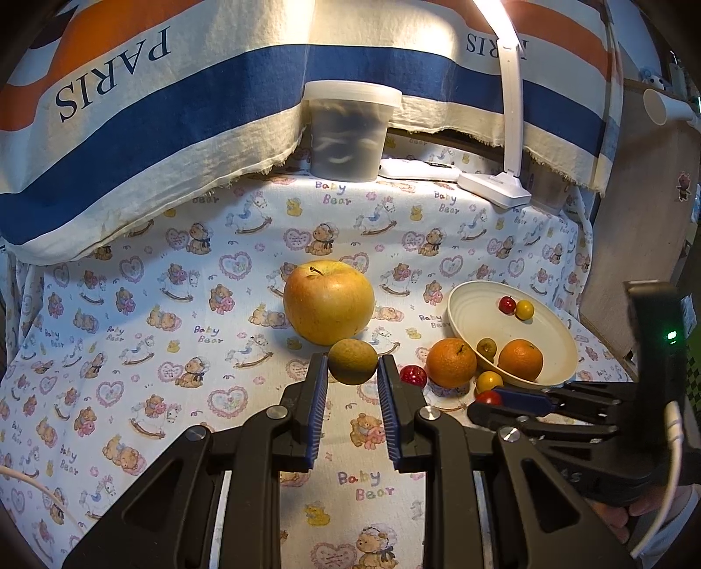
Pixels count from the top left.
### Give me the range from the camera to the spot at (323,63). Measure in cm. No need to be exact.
about 23 cm

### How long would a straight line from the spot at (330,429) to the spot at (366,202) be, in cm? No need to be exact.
about 22 cm

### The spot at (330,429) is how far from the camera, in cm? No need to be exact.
about 19 cm

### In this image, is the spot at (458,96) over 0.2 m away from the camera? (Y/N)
Y

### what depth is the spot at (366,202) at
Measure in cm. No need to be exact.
about 27 cm

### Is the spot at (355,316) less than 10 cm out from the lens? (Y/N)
N

